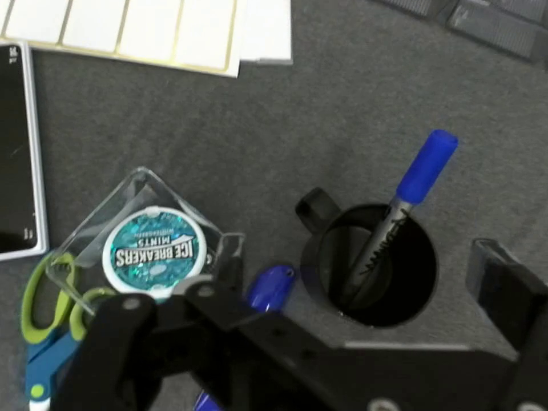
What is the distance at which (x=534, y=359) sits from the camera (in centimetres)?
8.2

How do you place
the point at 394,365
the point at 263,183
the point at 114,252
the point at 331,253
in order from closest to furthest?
the point at 394,365 → the point at 114,252 → the point at 331,253 → the point at 263,183

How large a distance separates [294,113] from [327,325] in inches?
7.67

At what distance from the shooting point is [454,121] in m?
0.403

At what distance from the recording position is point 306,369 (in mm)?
80

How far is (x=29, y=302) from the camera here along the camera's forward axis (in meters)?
0.341

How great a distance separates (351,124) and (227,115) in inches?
4.58

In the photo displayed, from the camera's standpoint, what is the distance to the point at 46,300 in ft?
1.130

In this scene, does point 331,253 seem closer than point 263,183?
Yes

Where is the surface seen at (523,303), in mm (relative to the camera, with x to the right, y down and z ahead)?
(76, 30, 126)

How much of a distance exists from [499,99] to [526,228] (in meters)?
0.129

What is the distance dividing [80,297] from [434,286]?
0.270 m

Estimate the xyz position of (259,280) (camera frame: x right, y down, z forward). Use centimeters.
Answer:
(-1.2, 6.4, 35.5)

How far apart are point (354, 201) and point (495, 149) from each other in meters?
0.151

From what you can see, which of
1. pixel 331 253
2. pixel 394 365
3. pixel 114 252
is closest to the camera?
pixel 394 365

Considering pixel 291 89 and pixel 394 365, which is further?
pixel 291 89

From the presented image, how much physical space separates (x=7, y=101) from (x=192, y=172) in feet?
0.557

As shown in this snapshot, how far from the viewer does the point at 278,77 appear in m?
0.396

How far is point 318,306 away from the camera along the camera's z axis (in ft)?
1.199

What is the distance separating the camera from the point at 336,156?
1.274ft

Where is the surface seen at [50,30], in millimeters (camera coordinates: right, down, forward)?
(-204, -160, 388)

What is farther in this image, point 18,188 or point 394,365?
point 18,188

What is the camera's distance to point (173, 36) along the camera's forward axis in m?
0.395
